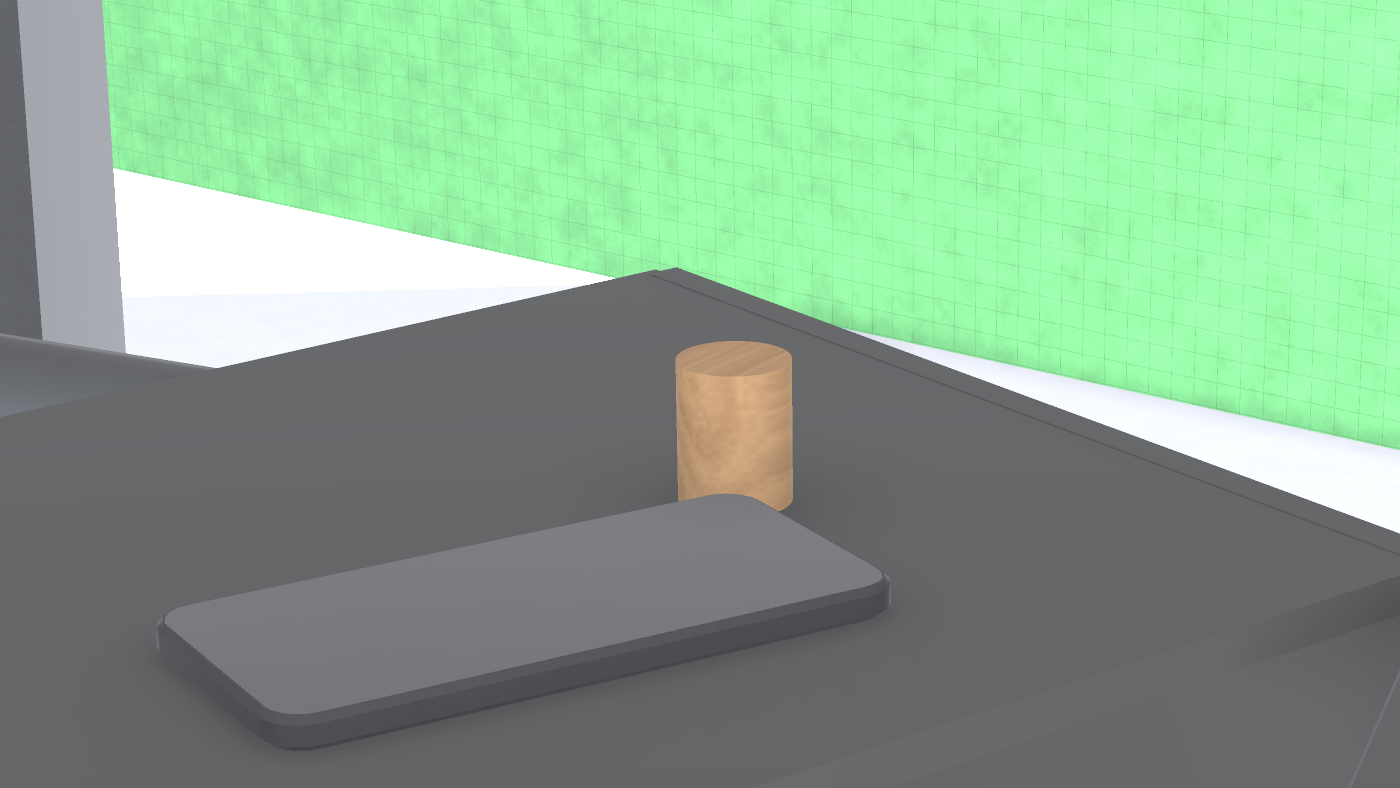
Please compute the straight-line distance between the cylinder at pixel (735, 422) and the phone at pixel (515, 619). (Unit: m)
Close to 0.100 metres.
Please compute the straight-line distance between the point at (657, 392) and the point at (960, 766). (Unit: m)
Close to 0.138 metres.
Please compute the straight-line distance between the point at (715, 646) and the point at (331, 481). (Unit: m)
Close to 0.156 metres.
